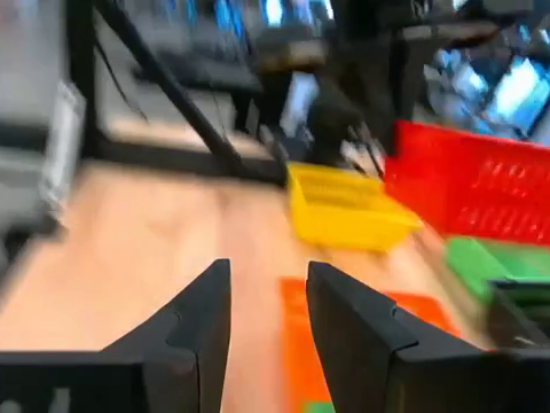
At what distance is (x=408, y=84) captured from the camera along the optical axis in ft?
0.855

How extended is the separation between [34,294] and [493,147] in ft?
1.193

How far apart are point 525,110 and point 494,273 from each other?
4.272 metres

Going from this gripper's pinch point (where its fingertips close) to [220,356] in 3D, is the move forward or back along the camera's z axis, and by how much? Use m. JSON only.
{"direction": "back", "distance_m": 0.029}

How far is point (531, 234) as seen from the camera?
20.6cm

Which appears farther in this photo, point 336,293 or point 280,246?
point 280,246

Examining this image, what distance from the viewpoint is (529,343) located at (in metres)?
0.365

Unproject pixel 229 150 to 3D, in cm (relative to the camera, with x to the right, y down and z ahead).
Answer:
(-6.9, -8.3, 55.0)

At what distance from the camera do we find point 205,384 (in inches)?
2.54

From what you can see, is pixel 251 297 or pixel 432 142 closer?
pixel 432 142

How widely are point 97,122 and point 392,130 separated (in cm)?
40.5

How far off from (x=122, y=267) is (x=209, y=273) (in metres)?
0.313

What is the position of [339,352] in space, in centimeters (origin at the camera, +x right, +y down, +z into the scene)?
(1.4, 3.2, 8.3)

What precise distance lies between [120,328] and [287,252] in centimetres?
21.3

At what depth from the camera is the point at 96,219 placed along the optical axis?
1.377 feet

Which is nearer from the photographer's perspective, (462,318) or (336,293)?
(336,293)

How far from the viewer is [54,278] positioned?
335 mm

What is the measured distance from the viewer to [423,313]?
35.6 cm

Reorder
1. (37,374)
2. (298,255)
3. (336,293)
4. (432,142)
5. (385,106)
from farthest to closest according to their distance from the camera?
(298,255) → (385,106) → (432,142) → (336,293) → (37,374)

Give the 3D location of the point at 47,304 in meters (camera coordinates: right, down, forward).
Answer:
(-0.202, 0.087, 0.309)

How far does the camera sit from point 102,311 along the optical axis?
0.318m

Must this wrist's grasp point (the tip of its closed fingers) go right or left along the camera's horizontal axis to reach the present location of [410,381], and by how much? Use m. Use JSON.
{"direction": "right", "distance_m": 0.021}

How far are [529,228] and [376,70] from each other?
132 mm

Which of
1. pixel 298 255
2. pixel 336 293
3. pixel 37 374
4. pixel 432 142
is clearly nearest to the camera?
pixel 37 374

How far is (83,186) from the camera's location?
466mm

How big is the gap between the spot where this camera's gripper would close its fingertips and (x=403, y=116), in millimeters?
195

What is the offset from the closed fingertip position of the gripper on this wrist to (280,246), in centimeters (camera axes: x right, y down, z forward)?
(0.6, 3.0, 35.3)
